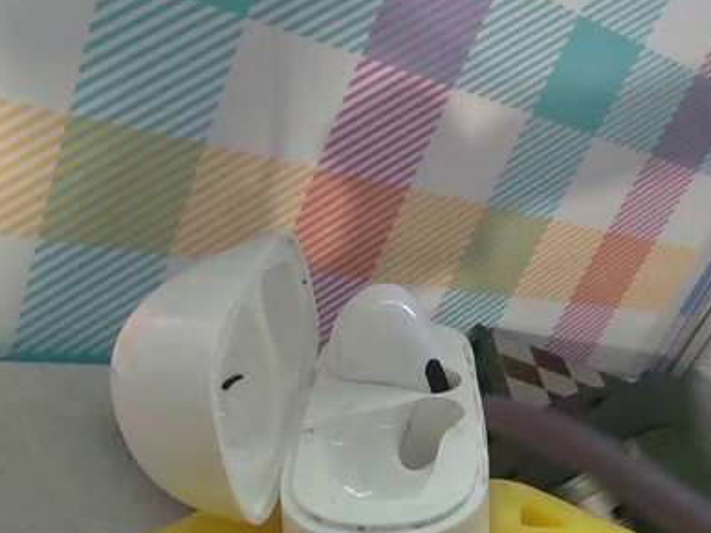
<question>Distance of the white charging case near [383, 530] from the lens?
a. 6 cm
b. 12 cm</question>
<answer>a</answer>
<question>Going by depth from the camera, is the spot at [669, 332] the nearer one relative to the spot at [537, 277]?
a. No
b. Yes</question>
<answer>a</answer>
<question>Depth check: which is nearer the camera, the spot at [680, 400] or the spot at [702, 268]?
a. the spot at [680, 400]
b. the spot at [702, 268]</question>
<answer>a</answer>
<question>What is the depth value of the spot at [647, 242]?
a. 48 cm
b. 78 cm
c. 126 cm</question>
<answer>b</answer>
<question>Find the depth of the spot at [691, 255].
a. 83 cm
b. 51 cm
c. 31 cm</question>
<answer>a</answer>
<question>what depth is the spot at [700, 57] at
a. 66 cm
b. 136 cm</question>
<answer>a</answer>
